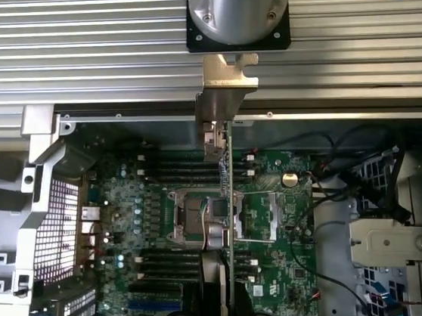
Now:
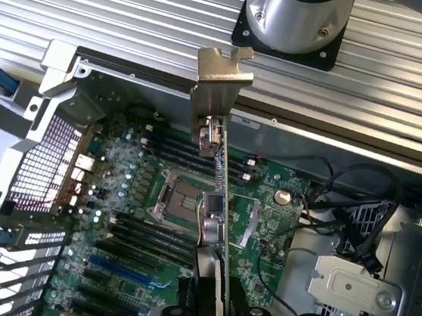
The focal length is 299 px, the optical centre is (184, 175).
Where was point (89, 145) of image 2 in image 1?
[88, 195]
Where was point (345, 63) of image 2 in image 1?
[299, 36]
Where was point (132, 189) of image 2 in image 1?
[145, 222]
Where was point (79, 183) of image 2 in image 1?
[91, 235]
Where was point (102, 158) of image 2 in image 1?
[105, 203]
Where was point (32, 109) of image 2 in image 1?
[27, 181]
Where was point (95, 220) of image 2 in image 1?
[120, 265]
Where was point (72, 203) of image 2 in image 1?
[91, 258]
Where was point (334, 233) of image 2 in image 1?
[348, 196]
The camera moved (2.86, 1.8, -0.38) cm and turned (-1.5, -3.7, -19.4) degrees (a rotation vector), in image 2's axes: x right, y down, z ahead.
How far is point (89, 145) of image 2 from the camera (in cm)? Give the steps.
In image 1: (88, 195)
Lens distortion: small
Without the rotation = (88, 195) rotated by (1.5, 3.7, 19.4) degrees = (109, 158)
Parallax in x = 109 - 89 = 20 px
Pixels from centre = 109 - 184 = -75 px
Depth = (focal length × move right - pixels from centre × move ahead) / parallax = (299 × 2.86 - (-75) × (-0.38)) / 20 = (855.14 - 28.5) / 20 = 826.64 / 20 = 41.3 cm
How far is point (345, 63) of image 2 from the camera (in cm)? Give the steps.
In image 1: (299, 36)
Lens distortion: small
Without the rotation = (299, 36) rotated by (1.5, 3.7, 19.4) degrees = (366, 73)
Parallax in x = 366 - 345 = 21 px
Pixels from centre = 366 - 184 = 182 px
Depth = (focal length × move right - pixels from centre × move ahead) / parallax = (299 × 2.86 - 182 × (-0.38)) / 21 = (855.14 - (-69.16)) / 21 = 924.3 / 21 = 44.0 cm
